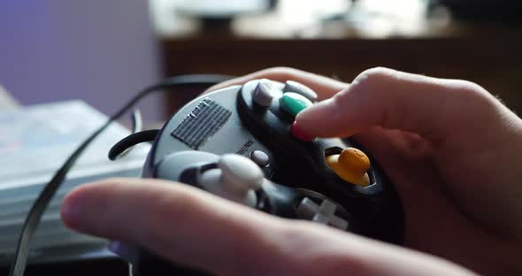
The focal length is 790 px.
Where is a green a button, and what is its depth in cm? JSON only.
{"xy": [294, 103], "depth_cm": 35.9}
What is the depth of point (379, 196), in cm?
34.4
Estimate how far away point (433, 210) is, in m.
0.404
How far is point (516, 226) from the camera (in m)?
0.375
